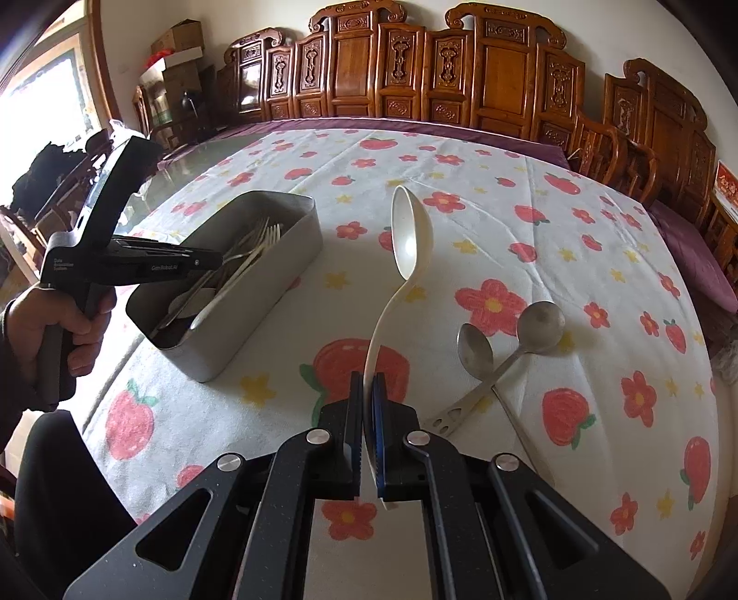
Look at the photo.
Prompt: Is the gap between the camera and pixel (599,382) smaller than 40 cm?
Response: Yes.

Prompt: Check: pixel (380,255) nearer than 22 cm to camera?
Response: No.

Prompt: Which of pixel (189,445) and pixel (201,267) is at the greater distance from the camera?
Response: pixel (201,267)

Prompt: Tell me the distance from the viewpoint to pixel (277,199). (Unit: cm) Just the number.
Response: 30.3

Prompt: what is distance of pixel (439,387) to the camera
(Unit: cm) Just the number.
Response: 19.8

